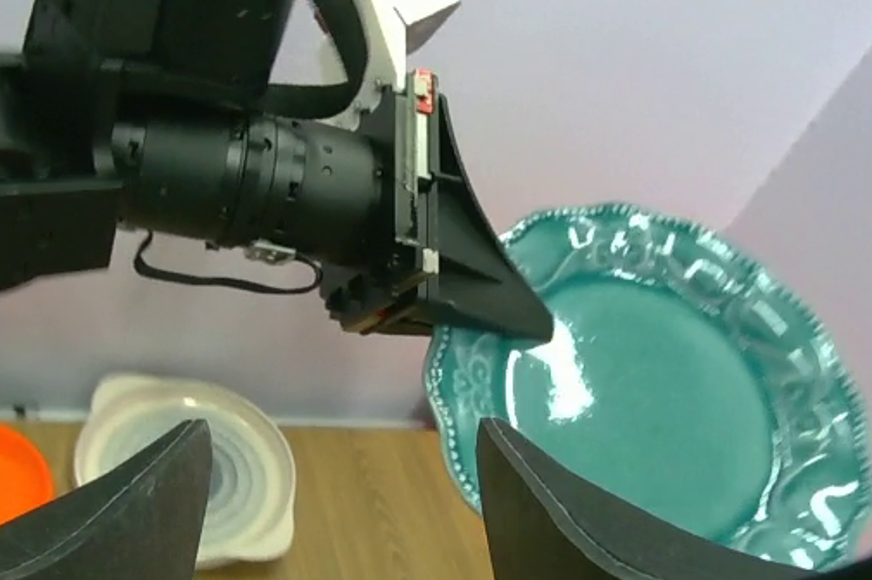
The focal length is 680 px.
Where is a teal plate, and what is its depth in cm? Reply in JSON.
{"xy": [688, 385], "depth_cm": 31.8}
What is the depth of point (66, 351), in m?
0.593
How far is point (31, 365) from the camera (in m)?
0.593
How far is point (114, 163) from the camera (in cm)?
22.1
